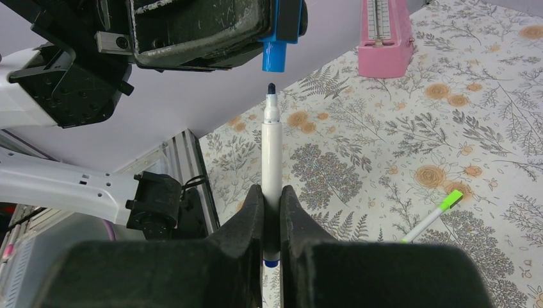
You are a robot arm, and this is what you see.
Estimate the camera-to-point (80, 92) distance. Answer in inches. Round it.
9

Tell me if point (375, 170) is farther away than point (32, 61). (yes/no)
Yes

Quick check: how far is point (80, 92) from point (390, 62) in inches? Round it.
20

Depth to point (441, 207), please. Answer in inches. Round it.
15

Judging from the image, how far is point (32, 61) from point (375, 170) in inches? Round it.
17

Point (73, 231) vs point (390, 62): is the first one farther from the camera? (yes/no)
Yes

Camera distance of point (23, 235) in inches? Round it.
28

